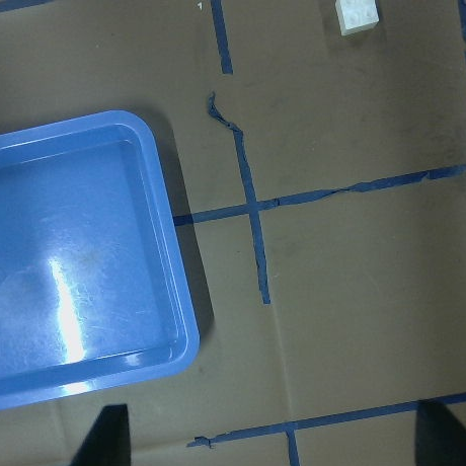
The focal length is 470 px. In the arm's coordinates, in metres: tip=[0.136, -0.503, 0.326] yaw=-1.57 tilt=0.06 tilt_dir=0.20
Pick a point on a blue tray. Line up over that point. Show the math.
Blue tray: pixel (49, 288)
Spot straight below the gripper: (252, 282)
Offset right in the picture ≈ -0.212 m
Offset up in the picture ≈ 0.000 m
Picture right, in the arm's axes = (cos(yaw), sin(yaw)) = (cos(-1.57), sin(-1.57)) = (0.001, -1.000)
Picture up, in the arm's axes = (-sin(yaw), cos(yaw)) = (1.000, 0.001)
Move = offset right * picture right + offset up * picture up = -0.212 * (0.001, -1.000) + 0.000 * (1.000, 0.001) = (0.000, 0.212) m
New position = tip + move = (0.136, -0.503) + (0.000, 0.212) = (0.136, -0.291) m
Distance to move = sqrt(0.000^2 + 0.212^2) = 0.212 m
Lined up before moving (within 0.02 m)? 0.212 >= 0.02, so no
